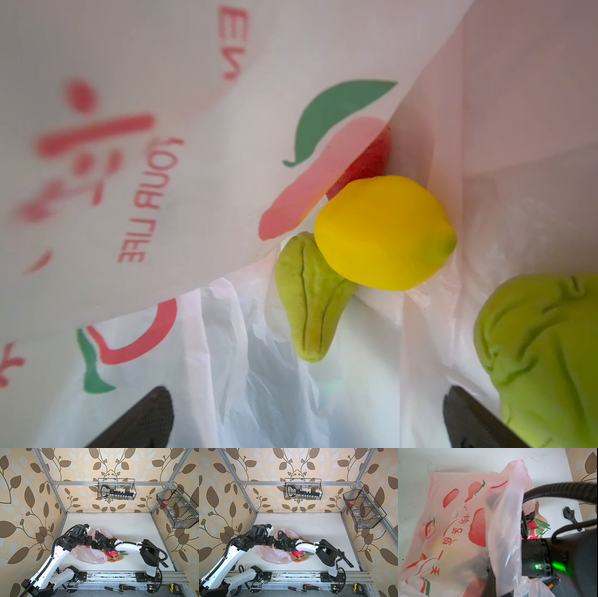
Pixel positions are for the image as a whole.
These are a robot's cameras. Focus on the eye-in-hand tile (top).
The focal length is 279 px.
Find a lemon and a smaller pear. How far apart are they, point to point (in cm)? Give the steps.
Lemon: at (382, 233), depth ≈ 14.4 cm
Smaller pear: at (310, 297), depth ≈ 20.3 cm
Gap in the image plane ≈ 5.5 cm
Depth gap = 20.3 - 14.4 = 5.9 cm
Total distance = √(gap in the image plane² + depth gap²) = √(5.5² + 5.9²) = 8.1 cm
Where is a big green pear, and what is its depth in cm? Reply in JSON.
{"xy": [590, 371], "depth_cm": 9.2}
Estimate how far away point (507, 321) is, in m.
0.116
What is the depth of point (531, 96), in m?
0.133
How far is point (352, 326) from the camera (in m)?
0.239
